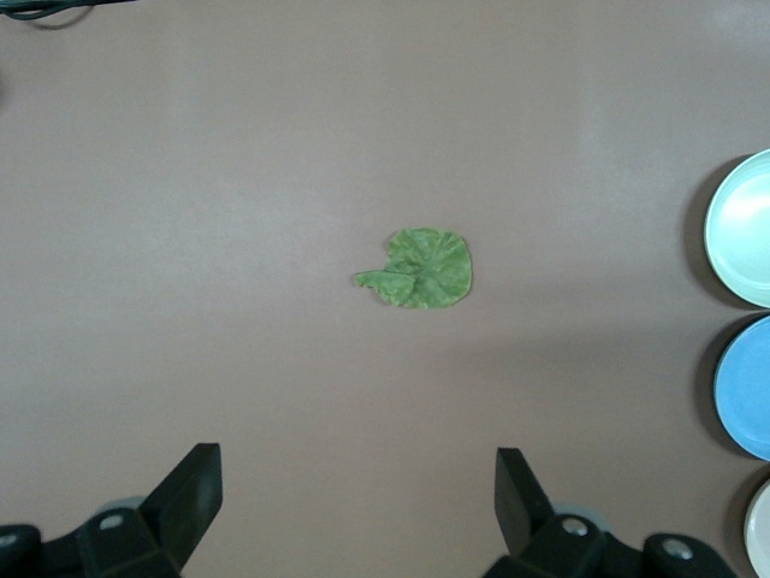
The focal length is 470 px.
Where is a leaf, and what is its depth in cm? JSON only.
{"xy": [426, 276], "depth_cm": 59.6}
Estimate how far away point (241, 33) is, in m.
0.589
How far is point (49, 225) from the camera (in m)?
0.610
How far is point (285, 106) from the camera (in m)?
0.594
